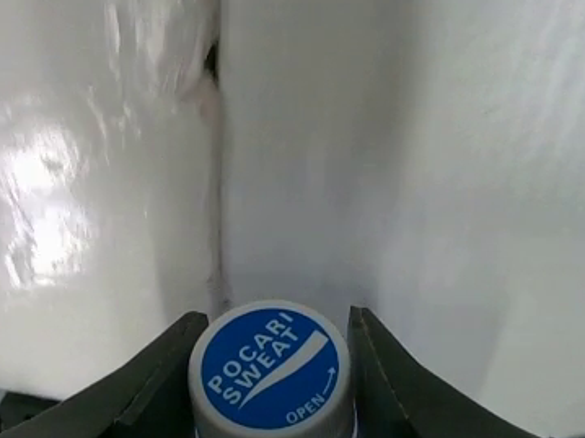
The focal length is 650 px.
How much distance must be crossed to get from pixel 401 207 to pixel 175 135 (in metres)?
0.061

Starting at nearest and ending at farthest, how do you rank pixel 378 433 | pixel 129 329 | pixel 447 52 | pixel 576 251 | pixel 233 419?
pixel 378 433
pixel 233 419
pixel 447 52
pixel 576 251
pixel 129 329

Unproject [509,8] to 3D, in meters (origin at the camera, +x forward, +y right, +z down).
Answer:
(0.132, 0.044, -0.043)

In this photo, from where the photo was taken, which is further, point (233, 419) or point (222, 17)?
point (222, 17)

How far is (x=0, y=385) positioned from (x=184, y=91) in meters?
0.162

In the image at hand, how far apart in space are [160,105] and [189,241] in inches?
1.73

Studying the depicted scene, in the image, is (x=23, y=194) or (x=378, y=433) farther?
(x=23, y=194)

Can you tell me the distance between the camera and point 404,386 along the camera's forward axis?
9.4 cm

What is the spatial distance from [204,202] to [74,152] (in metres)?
0.037

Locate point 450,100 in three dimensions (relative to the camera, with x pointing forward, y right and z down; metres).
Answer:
(0.147, 0.036, -0.027)

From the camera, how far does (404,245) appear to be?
0.574 feet

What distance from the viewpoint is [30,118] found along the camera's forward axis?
0.170 metres

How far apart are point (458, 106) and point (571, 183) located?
35 mm

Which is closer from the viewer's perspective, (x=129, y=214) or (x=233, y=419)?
(x=233, y=419)

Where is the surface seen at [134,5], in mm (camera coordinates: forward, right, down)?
(146, -35, -48)

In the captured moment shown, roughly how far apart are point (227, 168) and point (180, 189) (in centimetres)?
1.6

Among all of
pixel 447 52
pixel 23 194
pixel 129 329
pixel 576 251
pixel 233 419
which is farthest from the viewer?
pixel 129 329

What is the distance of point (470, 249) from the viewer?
17.2cm

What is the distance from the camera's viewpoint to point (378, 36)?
14.1cm

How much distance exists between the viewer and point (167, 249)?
191 mm

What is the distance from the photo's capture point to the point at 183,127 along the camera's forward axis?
0.164m

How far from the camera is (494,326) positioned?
0.188m

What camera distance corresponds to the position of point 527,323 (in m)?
0.185
